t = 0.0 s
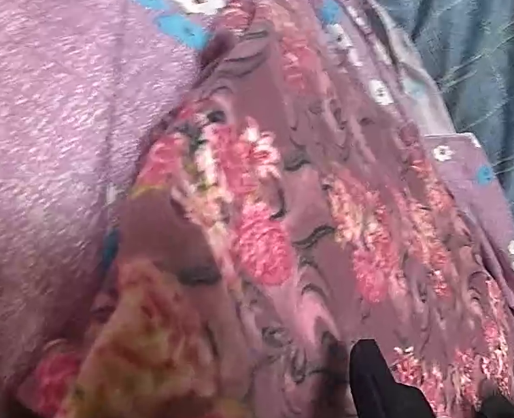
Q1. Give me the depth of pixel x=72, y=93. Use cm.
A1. 9.6

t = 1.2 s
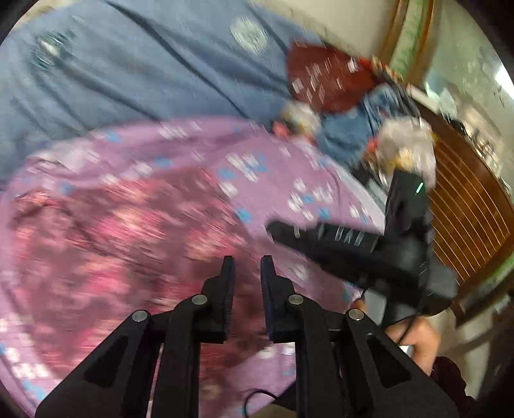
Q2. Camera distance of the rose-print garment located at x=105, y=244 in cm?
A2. 15.8

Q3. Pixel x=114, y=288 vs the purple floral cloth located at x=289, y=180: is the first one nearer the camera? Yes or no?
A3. Yes

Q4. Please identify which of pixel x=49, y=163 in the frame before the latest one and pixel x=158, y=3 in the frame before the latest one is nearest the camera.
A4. pixel x=49, y=163 in the frame before the latest one

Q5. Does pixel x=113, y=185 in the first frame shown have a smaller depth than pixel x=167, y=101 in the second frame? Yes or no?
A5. Yes

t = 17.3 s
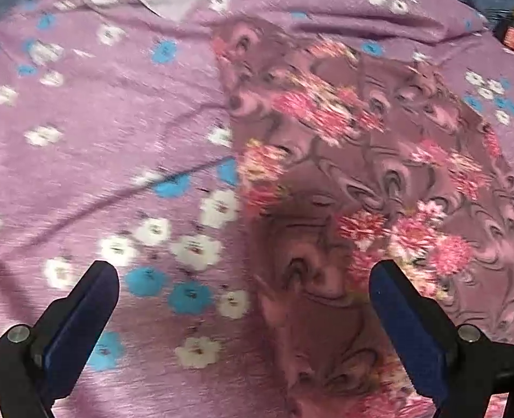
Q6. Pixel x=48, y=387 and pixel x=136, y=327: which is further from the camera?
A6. pixel x=136, y=327

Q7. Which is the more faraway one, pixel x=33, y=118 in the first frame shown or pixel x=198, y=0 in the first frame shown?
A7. pixel x=198, y=0 in the first frame shown

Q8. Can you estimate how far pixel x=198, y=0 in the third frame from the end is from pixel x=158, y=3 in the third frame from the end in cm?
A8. 2.8

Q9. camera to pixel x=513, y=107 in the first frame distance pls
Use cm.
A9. 45.4

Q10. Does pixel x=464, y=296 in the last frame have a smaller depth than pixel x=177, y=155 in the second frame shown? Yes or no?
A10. Yes

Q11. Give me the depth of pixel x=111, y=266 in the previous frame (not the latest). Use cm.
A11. 14.7

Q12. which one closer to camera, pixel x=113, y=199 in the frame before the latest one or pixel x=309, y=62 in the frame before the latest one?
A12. pixel x=113, y=199 in the frame before the latest one

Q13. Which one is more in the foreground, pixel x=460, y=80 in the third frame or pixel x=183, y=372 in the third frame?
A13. pixel x=183, y=372 in the third frame

